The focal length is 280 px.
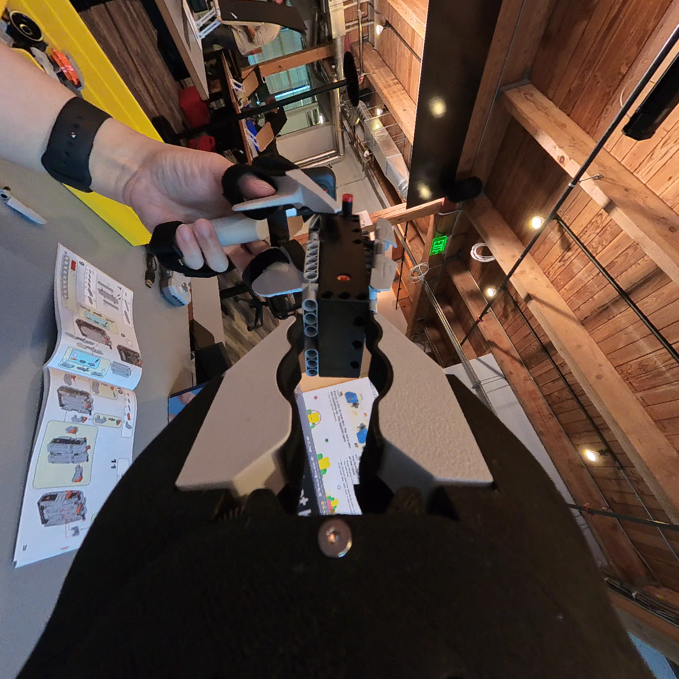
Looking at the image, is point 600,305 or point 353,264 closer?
point 353,264

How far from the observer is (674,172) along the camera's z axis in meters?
1.874

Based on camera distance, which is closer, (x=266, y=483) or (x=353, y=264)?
(x=266, y=483)

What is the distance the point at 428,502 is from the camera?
0.066 m

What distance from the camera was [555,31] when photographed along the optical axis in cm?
231.1

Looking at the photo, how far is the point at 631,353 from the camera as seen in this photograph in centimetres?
253.3

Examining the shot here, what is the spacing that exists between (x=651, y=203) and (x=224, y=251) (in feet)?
9.803

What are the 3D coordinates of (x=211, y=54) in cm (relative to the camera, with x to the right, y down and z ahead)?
(-204.1, -454.8, 454.8)

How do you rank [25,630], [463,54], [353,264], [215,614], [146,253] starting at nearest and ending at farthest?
[215,614] → [353,264] → [25,630] → [146,253] → [463,54]

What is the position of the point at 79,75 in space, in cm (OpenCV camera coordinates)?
(-40.6, -41.2, 44.5)

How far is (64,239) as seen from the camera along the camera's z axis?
394mm

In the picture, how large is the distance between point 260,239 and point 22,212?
324 mm

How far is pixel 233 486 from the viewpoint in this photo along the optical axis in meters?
0.063

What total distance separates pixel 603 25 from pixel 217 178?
3.361 metres

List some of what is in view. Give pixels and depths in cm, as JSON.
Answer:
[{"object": "black wristband", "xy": [69, 143], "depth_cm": 20.5}, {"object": "open instruction booklet", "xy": [84, 404], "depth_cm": 33.6}]

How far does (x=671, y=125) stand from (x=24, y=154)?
10.208ft

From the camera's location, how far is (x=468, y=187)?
3305mm

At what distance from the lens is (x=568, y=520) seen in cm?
5.6
